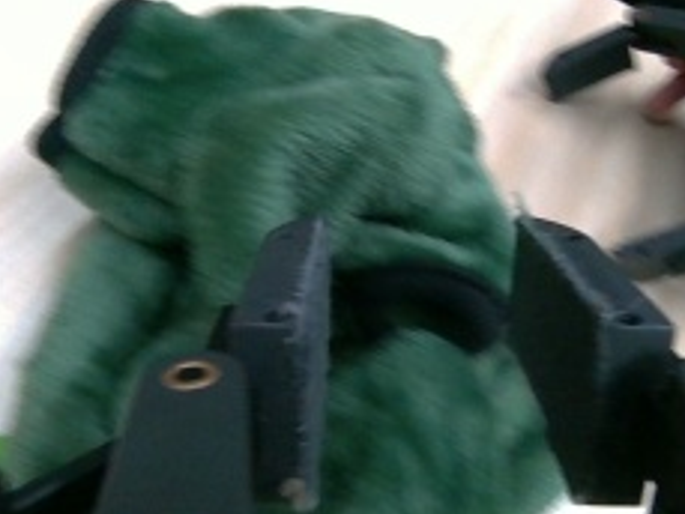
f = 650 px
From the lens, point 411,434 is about 13.3 centimetres away.
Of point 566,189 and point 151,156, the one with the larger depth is point 566,189.
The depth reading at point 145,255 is 18.6 centimetres.
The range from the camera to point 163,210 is 18.0 centimetres.
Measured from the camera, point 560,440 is 8.4 centimetres away.
